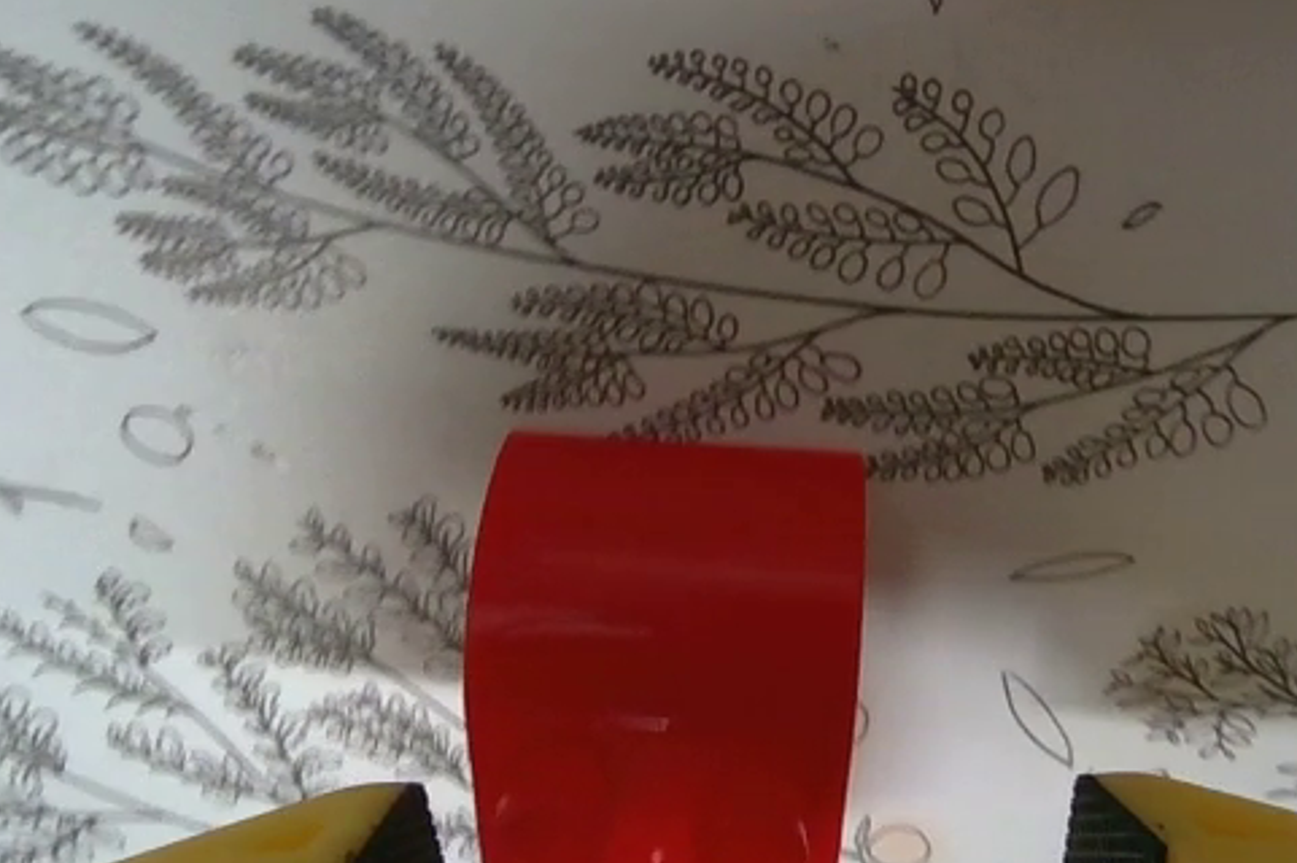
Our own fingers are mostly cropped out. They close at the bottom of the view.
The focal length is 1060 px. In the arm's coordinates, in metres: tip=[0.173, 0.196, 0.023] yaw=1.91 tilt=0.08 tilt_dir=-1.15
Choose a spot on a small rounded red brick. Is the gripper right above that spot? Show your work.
Small rounded red brick: at (667, 697)
Going straight down, the gripper lands at: (754, 826)
Offset right in the image ≈ -0.007 m
Offset up in the image ≈ 0.017 m
Image right, in the arm's axes = (cos(yaw), sin(yaw)) = (cos(1.91), sin(1.91)) = (-0.333, 0.943)
Image up, in the arm's axes = (-sin(yaw), cos(yaw)) = (-0.943, -0.333)
Move = offset right × image right + offset up × image up = -0.007 × (-0.333, 0.943) + 0.017 × (-0.943, -0.333) = (-0.014, -0.012) m
Goal = tip + move = (0.173, 0.196) + (-0.014, -0.012) = (0.159, 0.184) m
Length of the move = √((-0.014)² + (-0.012)²) = 0.018 m
Lined up (within 0.02 m)? 0.018 < 0.02, so yes
